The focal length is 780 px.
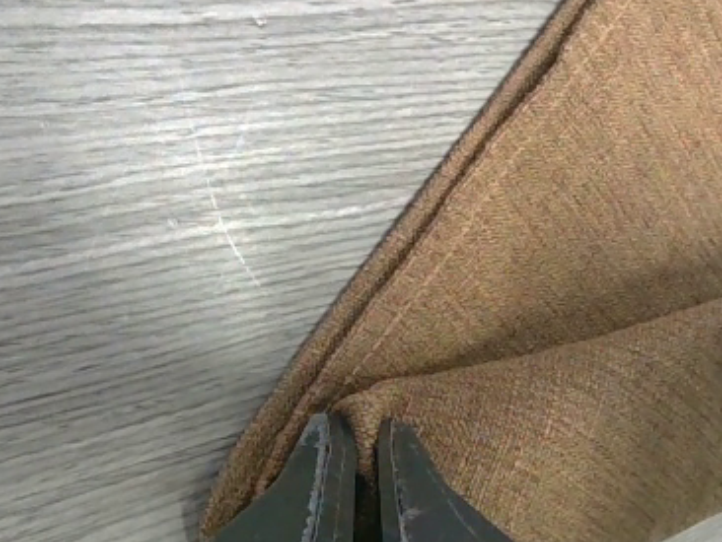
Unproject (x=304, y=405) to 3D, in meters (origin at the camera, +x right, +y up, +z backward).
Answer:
(-0.011, -0.027, -0.153)

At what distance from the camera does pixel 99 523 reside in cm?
13.8

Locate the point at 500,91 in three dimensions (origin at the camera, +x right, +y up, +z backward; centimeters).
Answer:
(3.0, 3.9, -17.1)

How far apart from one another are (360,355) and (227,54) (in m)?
0.063

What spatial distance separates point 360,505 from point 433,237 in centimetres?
6.1

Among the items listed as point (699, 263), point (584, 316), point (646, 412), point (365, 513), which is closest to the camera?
point (365, 513)

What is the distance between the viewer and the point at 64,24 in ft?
0.401

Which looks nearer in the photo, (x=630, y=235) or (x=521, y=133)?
(x=521, y=133)

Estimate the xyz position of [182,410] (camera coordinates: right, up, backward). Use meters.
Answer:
(-0.033, -0.026, -0.143)

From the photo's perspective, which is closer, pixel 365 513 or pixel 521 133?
pixel 365 513

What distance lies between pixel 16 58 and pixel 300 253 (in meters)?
0.059

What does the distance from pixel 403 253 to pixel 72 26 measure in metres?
0.075

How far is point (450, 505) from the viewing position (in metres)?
0.096

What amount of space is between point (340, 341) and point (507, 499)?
0.157 ft

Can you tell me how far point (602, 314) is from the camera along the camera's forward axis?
20.6 cm

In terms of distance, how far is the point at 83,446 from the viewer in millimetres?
134

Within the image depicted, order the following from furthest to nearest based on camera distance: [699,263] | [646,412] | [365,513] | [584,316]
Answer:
[699,263] → [584,316] → [646,412] → [365,513]

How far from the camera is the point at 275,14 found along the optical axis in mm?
140

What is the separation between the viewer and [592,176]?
0.193m

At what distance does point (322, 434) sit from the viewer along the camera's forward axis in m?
0.129

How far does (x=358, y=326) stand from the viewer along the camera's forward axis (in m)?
0.159

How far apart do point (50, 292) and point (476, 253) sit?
3.56 inches

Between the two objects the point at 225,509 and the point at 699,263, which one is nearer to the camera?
the point at 225,509
